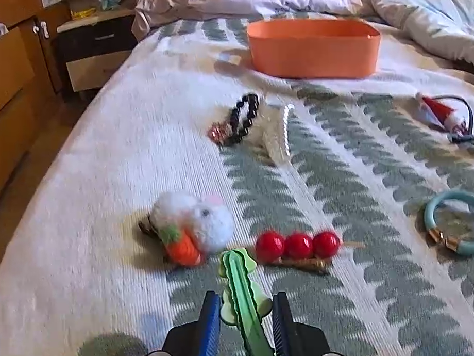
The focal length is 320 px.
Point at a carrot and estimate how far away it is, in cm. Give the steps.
Location: (181, 249)
Opposite edges: (167, 227), (191, 266)
Span in pixels = sqrt((191 - 167)^2 + (266 - 227)^2) = 46 px
Real span ≈ 2.8 cm
Depth = focal length * real span / span in pixels = 320 * 2.8 / 46 = 19.5 cm
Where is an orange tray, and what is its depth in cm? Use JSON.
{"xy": [286, 49], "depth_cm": 38.9}
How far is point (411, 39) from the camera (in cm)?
66.3
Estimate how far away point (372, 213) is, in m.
0.235
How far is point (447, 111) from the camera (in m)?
0.303
